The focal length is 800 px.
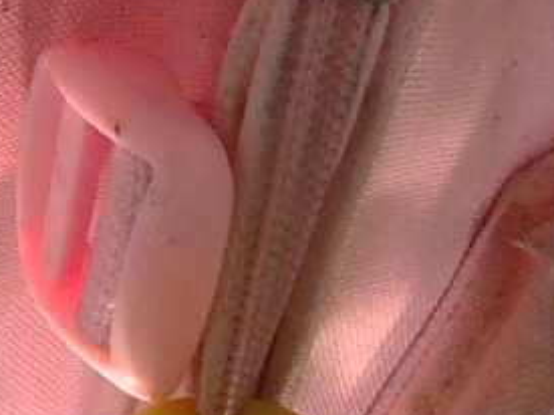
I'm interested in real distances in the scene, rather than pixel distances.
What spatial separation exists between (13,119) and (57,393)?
4.6 centimetres

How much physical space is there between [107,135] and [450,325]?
86mm

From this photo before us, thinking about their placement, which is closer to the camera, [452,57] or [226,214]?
[226,214]

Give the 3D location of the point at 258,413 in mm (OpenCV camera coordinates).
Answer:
(-2, 22, 88)

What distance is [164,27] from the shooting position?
3.97 inches

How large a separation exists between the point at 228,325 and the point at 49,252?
0.024 meters

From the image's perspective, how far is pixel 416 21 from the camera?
0.104 meters

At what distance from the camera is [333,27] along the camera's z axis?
88 millimetres

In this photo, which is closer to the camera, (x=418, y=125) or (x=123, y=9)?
(x=123, y=9)

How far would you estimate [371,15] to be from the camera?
8.9 cm

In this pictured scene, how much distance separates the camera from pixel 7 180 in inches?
4.13

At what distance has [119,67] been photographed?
9.3cm

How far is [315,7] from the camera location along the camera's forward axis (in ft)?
0.283

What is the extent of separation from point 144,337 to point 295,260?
0.020 metres

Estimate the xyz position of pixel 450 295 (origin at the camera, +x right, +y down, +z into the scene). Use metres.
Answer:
(0.031, 0.016, 0.149)

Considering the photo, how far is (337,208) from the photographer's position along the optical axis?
4.17 inches

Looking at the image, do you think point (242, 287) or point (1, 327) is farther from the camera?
point (1, 327)

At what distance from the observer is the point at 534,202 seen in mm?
147

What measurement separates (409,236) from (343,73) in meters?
0.049

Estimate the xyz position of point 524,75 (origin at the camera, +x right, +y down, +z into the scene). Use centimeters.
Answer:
(3.9, -2.1, 13.1)
